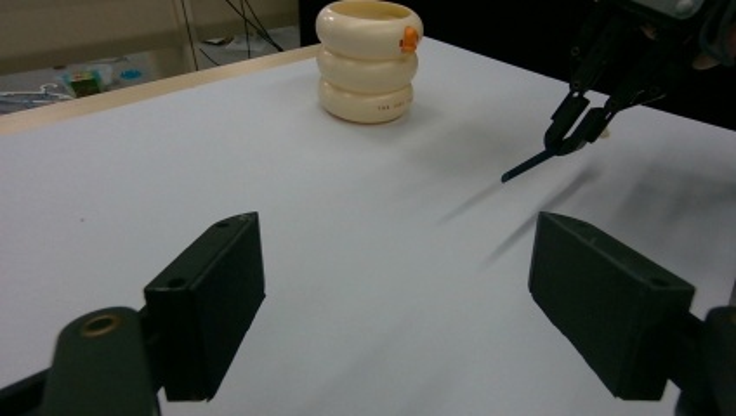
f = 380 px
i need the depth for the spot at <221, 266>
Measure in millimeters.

77

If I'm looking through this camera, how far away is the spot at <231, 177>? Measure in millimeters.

306

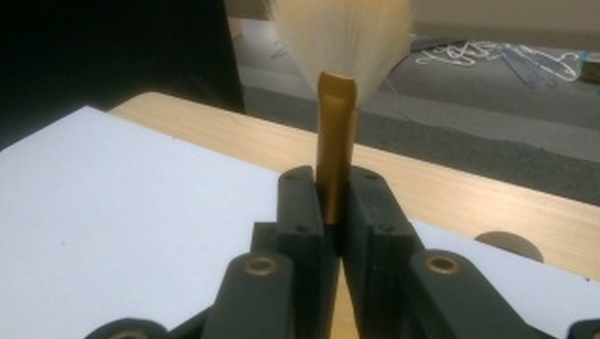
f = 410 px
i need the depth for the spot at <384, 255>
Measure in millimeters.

77

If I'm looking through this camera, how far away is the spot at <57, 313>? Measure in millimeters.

287

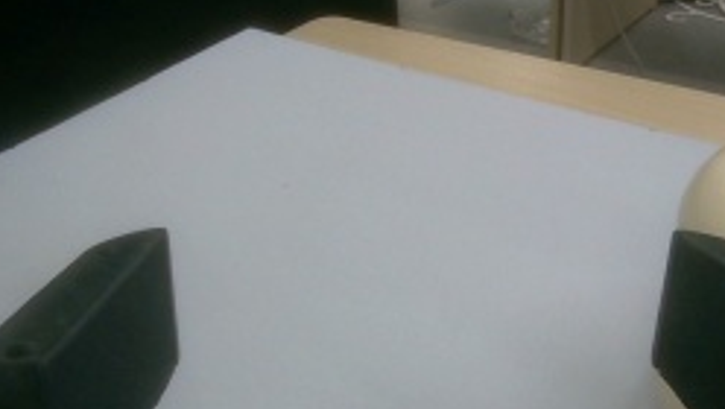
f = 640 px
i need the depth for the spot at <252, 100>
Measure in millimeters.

502

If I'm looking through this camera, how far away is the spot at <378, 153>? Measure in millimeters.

414

